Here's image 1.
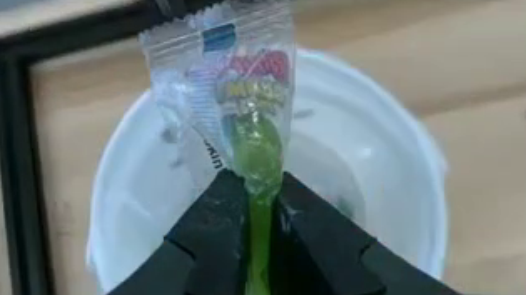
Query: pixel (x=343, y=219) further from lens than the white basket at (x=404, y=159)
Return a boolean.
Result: false
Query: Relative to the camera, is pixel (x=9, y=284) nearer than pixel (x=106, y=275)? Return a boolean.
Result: false
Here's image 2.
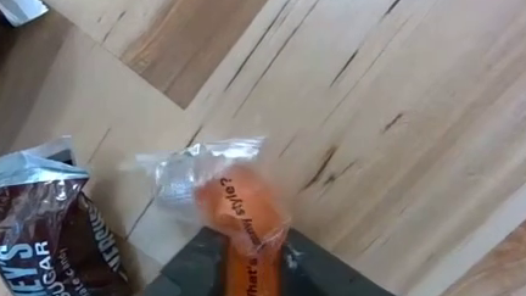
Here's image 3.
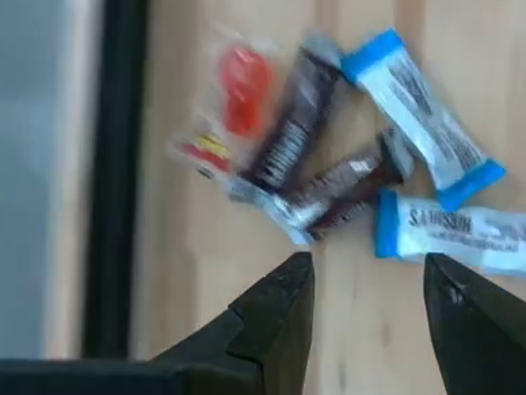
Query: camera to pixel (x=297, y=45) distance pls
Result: 8.8 inches
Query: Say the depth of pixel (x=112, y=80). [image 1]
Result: 14.2 inches
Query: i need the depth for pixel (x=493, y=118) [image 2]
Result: 3.9 inches
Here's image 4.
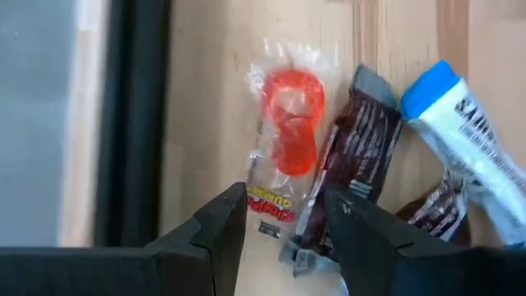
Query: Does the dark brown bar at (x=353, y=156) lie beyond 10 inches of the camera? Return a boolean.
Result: false
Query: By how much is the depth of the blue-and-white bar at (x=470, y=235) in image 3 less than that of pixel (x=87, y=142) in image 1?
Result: 6.5 inches
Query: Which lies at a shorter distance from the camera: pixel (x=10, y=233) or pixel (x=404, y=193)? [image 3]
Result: pixel (x=404, y=193)
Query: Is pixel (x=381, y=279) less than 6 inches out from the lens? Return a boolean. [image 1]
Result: true
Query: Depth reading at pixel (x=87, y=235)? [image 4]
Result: 4.5 inches
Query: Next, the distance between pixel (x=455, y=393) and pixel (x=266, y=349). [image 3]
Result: 1.8 inches
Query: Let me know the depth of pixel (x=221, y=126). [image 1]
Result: 4.4 inches
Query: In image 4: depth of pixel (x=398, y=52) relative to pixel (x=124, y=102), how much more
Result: 0.9 inches
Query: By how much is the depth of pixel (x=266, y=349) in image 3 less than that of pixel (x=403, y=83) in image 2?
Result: 1.4 inches
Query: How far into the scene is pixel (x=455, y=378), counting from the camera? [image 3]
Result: 3.1 inches
